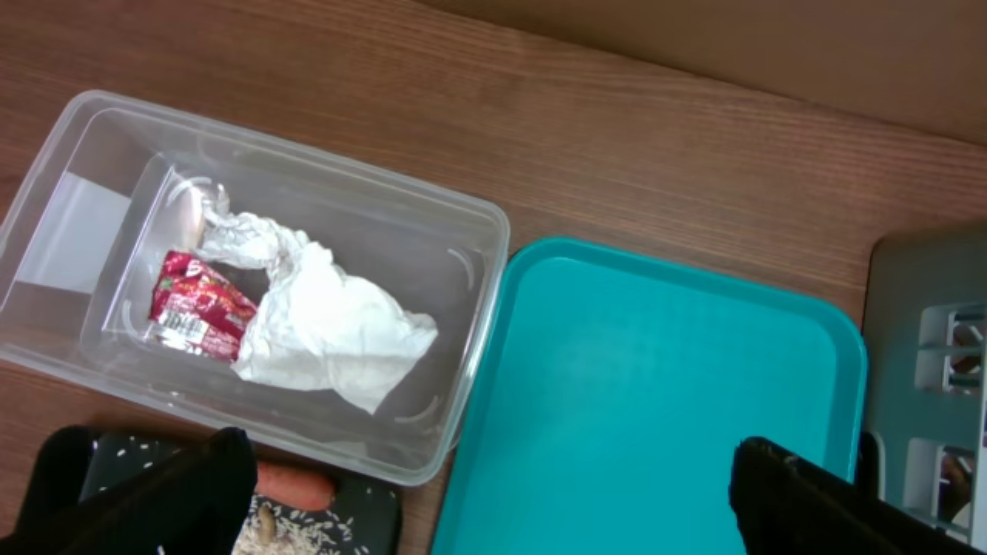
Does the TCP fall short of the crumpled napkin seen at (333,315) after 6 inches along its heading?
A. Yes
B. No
A.
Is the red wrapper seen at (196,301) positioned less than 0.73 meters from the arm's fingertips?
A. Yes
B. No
A.
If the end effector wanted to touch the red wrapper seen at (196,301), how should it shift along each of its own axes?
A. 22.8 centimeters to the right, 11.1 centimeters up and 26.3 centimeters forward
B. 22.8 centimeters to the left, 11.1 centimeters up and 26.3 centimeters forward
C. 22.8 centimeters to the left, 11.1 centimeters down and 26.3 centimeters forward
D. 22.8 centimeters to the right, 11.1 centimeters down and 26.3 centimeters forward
C.
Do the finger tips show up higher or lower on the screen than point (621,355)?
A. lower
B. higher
A.
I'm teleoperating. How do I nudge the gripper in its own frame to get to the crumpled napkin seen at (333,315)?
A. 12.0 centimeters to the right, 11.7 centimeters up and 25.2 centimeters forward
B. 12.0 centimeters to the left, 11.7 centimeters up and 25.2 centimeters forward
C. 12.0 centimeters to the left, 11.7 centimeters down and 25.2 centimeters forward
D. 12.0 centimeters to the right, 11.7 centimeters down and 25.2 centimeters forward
C.
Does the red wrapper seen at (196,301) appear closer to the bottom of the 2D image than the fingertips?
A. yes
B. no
B.
